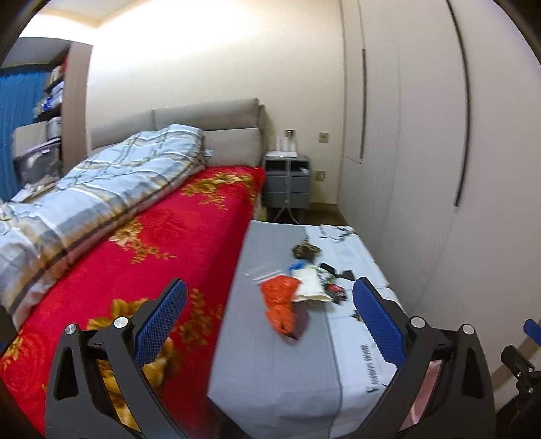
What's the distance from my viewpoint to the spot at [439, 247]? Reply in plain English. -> The distance between the lens and the spot at [439, 247] is 53 centimetres.
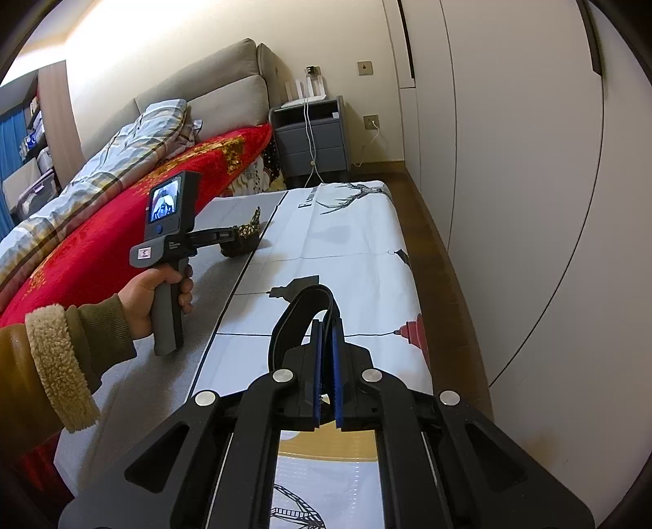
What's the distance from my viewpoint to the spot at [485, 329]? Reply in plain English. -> The distance between the lens and the spot at [485, 329] is 44 centimetres.
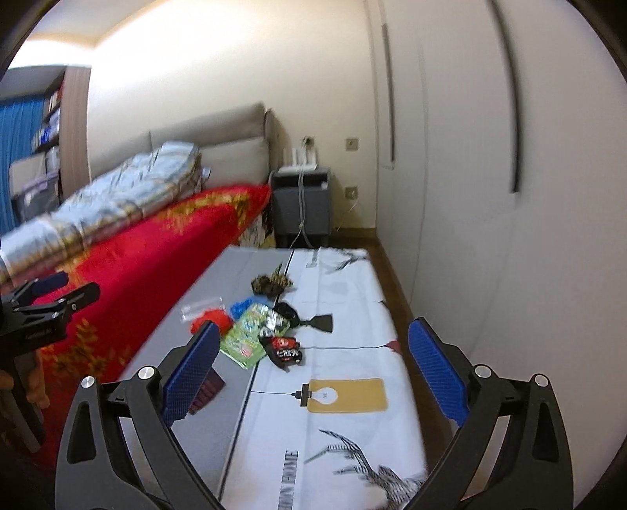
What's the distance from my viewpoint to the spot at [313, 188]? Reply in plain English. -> The distance between the lens and the spot at [313, 188] is 132 centimetres.
